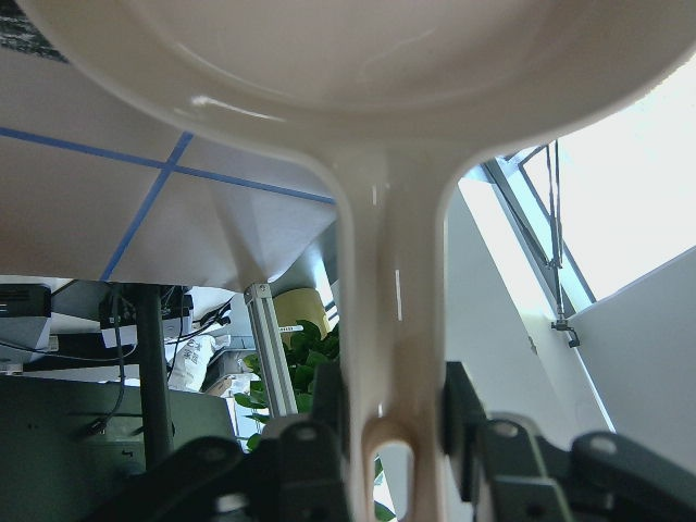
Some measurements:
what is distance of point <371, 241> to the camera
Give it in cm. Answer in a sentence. I'd estimate 14.3 cm.
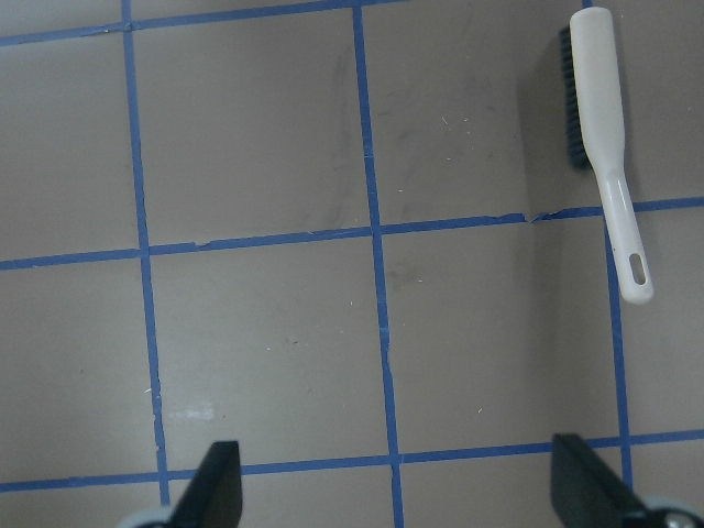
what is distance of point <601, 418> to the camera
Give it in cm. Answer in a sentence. I'd estimate 52.3 cm.
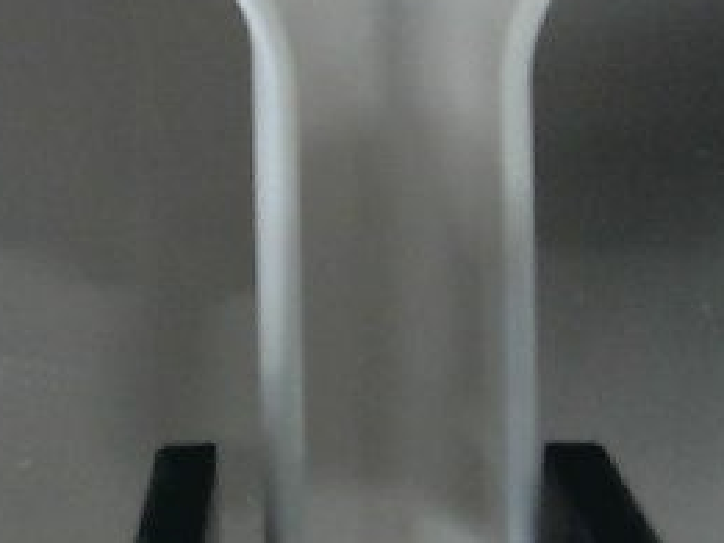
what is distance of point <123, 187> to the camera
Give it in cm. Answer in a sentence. I'd estimate 21.1 cm.
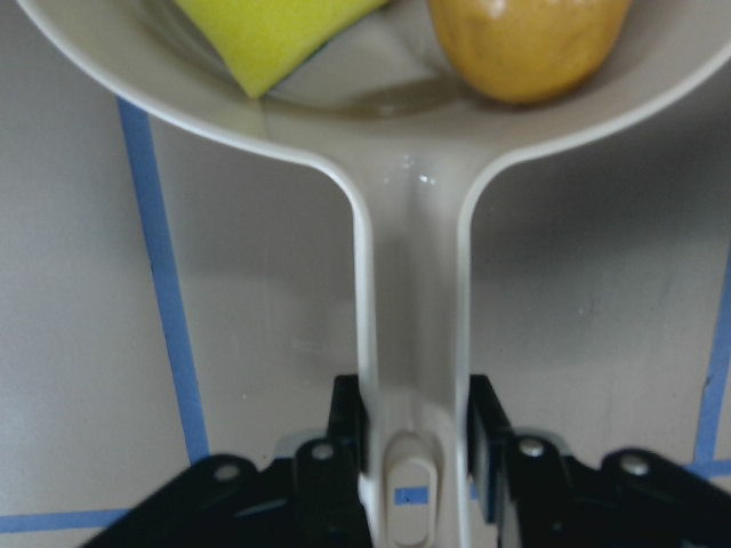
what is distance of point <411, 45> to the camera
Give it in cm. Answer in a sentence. I'd estimate 18.5 cm.
